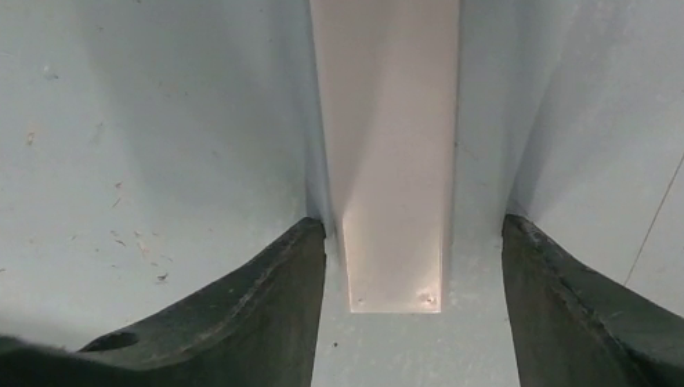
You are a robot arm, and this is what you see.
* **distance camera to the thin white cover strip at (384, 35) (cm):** 11.8
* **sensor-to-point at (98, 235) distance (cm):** 16.3
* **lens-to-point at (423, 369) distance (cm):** 18.5
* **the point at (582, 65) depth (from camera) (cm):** 11.8
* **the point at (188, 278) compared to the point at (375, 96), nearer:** point at (375, 96)
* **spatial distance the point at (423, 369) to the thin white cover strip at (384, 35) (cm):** 11.1
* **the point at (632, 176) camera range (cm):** 13.4
